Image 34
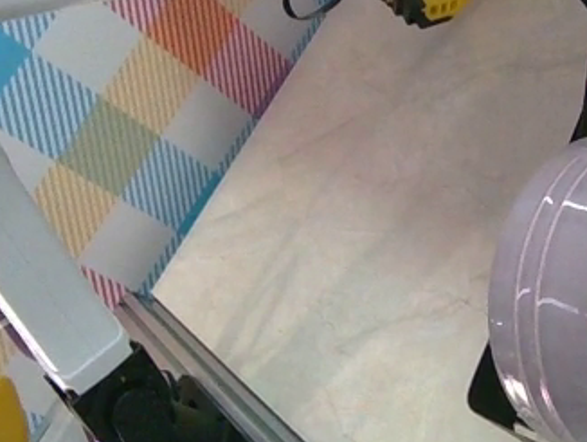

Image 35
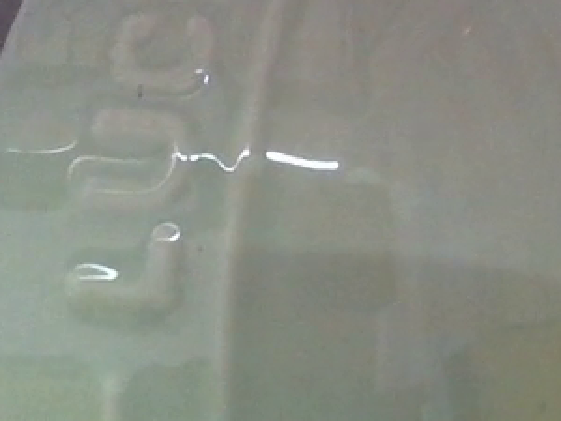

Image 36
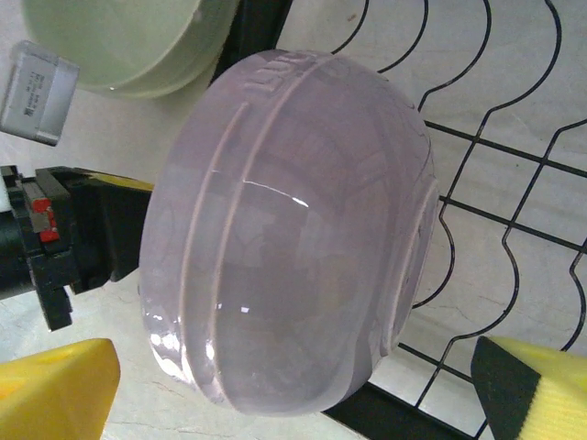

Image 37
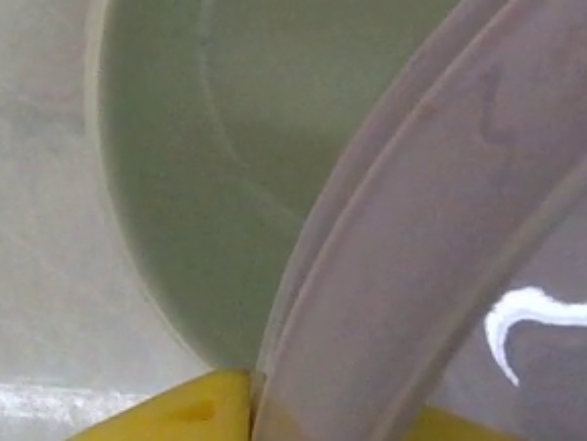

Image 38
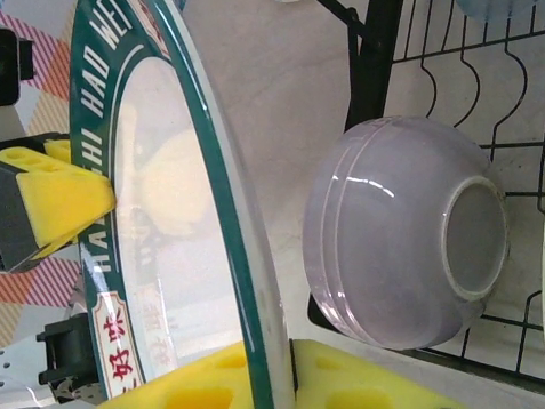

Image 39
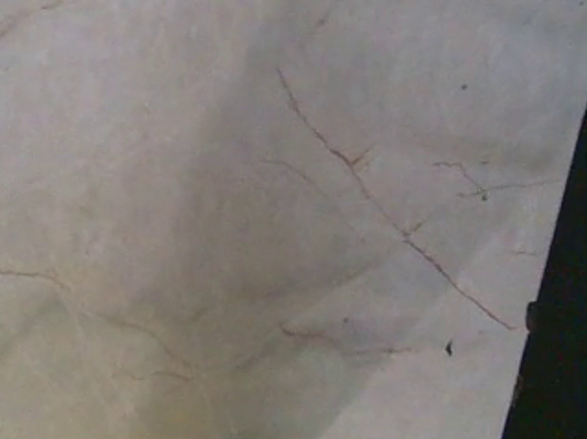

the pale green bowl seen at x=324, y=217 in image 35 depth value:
6.9 centimeters
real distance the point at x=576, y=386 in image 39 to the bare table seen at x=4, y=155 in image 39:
9.2 centimeters
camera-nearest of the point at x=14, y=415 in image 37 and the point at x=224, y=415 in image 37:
the point at x=224, y=415 in image 37
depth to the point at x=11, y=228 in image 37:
20.4 centimeters
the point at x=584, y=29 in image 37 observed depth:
5.6 centimeters
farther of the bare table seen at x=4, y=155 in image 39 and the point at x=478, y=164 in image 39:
the point at x=478, y=164 in image 39
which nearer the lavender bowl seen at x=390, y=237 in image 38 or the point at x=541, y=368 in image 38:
the lavender bowl seen at x=390, y=237 in image 38
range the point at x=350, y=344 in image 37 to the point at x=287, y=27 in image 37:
15.2 centimeters
